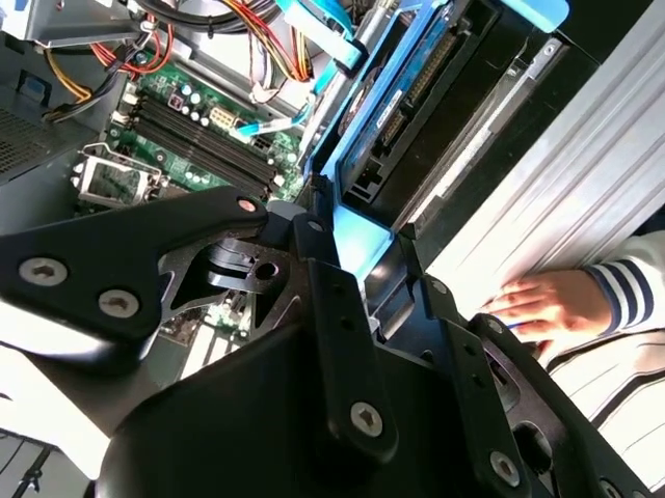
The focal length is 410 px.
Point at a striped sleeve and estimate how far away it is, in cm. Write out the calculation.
Position in the image: (631, 277)
Edges: (623, 244), (638, 330)
Size in pixels = √((638 - 623)² + (330 - 244)²) = 87 px
Actual size ≈ 10.0 cm
Depth = focal length × actual size / size in pixels = 410 × 10.0 / 87 = 47.1 cm
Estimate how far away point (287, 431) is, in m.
0.064
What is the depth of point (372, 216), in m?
0.153
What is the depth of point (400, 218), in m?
0.152
